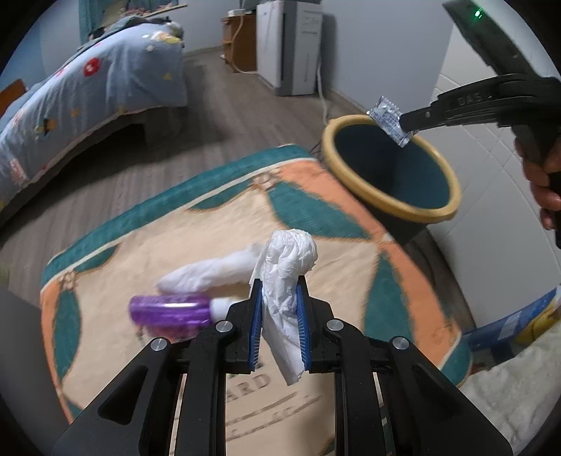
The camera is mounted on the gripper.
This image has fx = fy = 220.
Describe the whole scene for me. This is a bedroom with a wood-look floor, with a bed in the upper left and a pale appliance standing by the far wall. A patterned rug in the middle has a few loose items lying on it, and a round container stands near its edge. Black gripper arms reach in from the bottom and the upper right.
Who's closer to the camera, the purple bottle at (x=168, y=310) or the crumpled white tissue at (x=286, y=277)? The nearer one is the crumpled white tissue.
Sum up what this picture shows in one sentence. Black gripper arms are handling small pieces of litter over a patterned rug on a bedroom floor.
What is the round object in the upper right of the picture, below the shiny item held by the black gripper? It is an open round bin or basket with a tan rim and a dark inside.
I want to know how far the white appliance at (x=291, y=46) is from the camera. About 76.1 centimetres.
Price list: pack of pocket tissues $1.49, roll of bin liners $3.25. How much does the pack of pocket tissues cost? The pack of pocket tissues costs $1.49.
